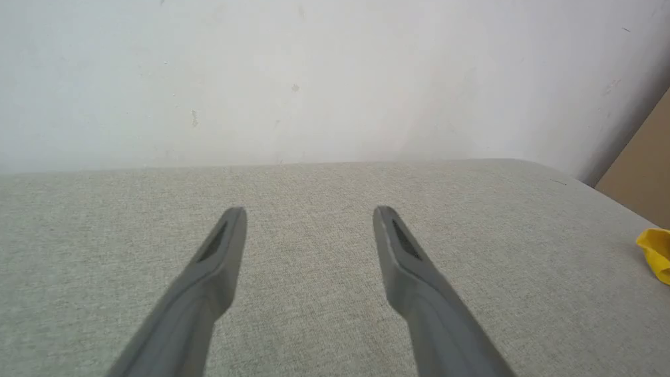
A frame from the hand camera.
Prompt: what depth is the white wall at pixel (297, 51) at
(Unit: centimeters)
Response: 40 cm

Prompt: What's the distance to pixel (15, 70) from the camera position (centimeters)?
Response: 30 cm

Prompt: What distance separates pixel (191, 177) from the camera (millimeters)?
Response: 286 mm

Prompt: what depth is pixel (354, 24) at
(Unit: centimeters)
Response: 41 cm

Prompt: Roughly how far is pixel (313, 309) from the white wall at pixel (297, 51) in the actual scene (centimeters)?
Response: 33 cm

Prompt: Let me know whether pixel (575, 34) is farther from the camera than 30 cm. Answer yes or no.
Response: yes

